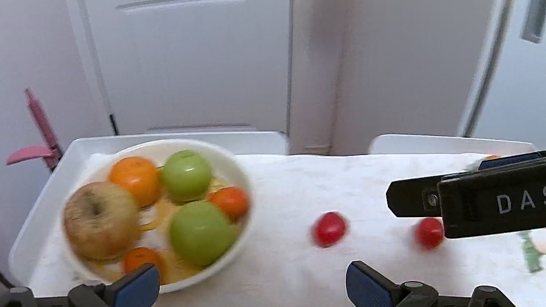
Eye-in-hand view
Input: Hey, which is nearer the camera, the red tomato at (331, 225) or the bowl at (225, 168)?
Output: Pretty sure it's the red tomato.
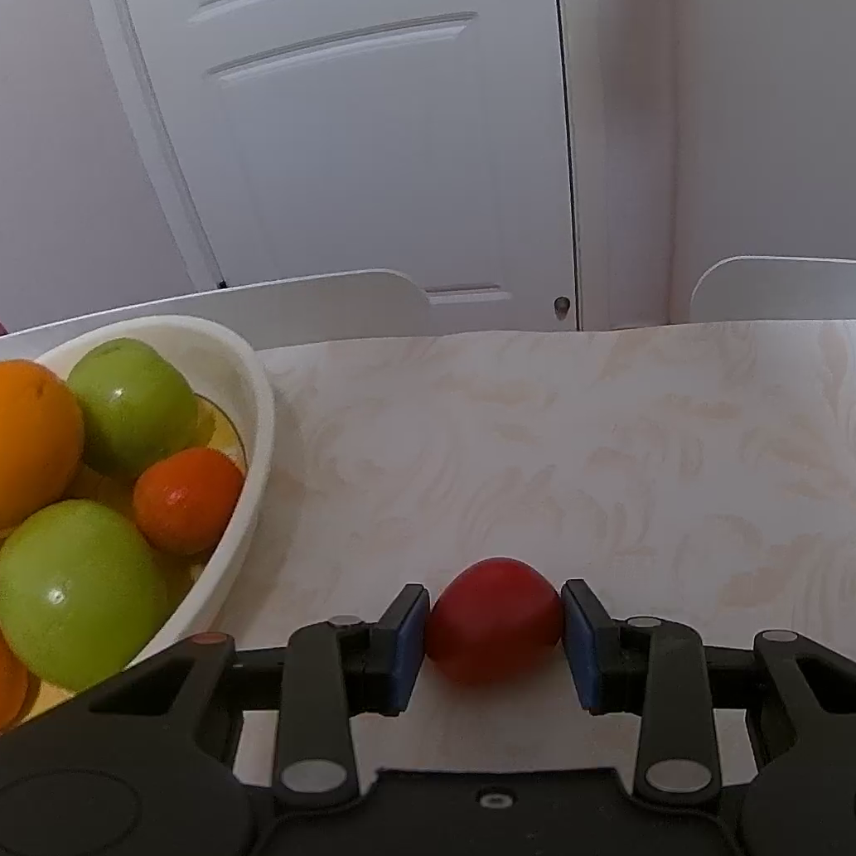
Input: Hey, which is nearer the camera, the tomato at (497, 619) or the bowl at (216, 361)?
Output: Pretty sure it's the tomato.
